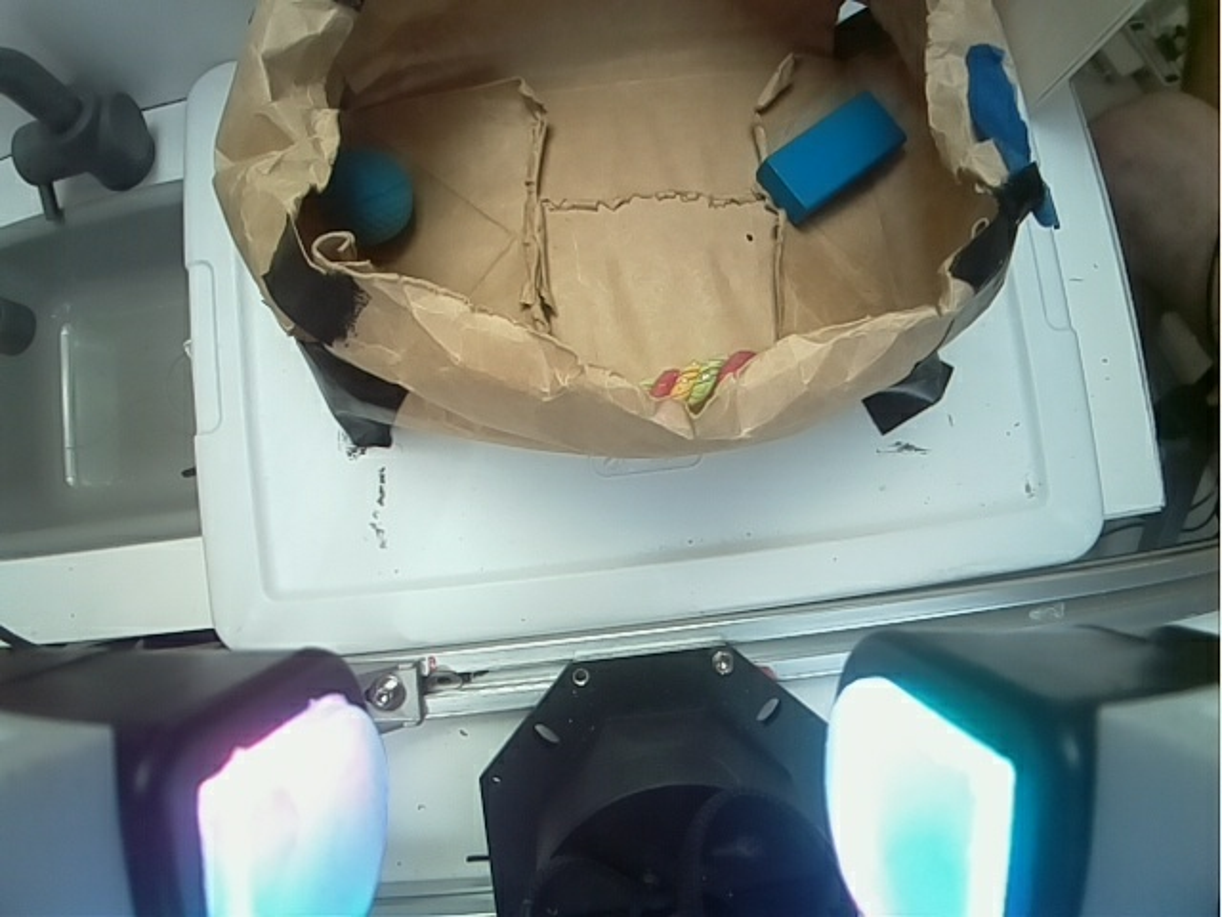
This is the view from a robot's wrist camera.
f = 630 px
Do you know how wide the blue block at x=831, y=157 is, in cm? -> My estimate is 3 centimeters.
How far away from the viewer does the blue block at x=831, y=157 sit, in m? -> 0.26 meters from the camera.
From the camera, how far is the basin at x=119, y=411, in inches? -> I'd estimate 13 inches.
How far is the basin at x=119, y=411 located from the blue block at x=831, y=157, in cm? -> approx 38 centimeters
